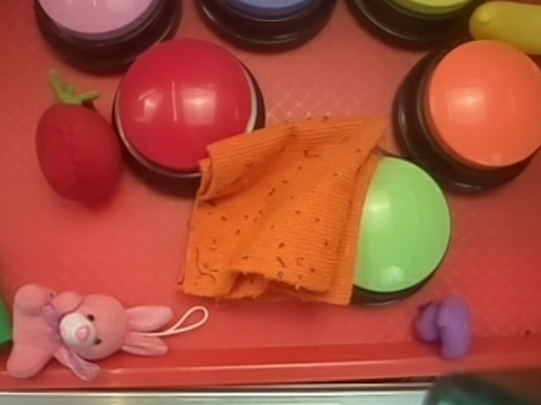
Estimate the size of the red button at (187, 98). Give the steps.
Physical size: about 7.4 cm
Opposite edges: (125, 146), (238, 59)
Size in pixels = sqrt((238 - 125)^2 + (146 - 59)^2) = 143 px
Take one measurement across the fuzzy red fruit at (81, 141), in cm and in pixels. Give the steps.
Physical size: about 4.2 cm
Opposite edges: (37, 130), (119, 151)
Size in pixels = sqrt((119 - 37)^2 + (151 - 130)^2) = 85 px
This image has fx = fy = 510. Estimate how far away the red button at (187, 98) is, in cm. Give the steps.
Distance = focal length * physical size / size in pixels = 510 * 7.4 / 143 = 26.4 cm
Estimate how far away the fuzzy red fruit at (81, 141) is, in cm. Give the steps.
Distance = focal length * physical size / size in pixels = 510 * 4.2 / 85 = 25.2 cm
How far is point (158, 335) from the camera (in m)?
0.281
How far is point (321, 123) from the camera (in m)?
0.261
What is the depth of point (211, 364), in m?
0.276
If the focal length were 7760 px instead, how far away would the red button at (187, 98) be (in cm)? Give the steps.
Distance = focal length * physical size / size in pixels = 7760 * 7.4 / 143 = 401.6 cm
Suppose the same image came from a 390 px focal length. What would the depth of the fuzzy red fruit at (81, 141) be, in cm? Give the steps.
Distance = focal length * physical size / size in pixels = 390 * 4.2 / 85 = 19.3 cm
